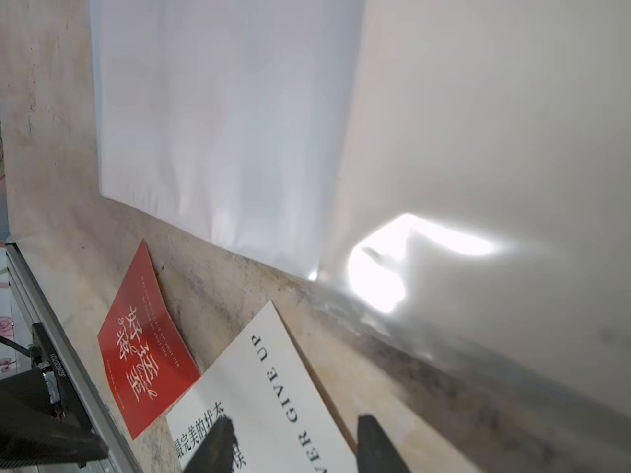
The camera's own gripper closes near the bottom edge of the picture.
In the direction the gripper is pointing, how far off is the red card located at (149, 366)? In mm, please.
108 mm.
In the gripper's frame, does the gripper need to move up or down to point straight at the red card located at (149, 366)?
Down.
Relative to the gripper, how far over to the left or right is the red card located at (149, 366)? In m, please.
Left: 0.103 m.
